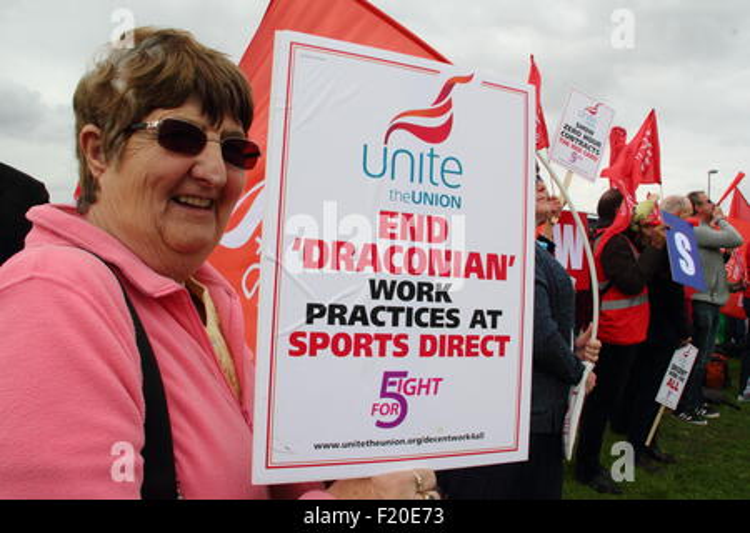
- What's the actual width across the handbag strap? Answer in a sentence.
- I'd estimate 0.03 m.
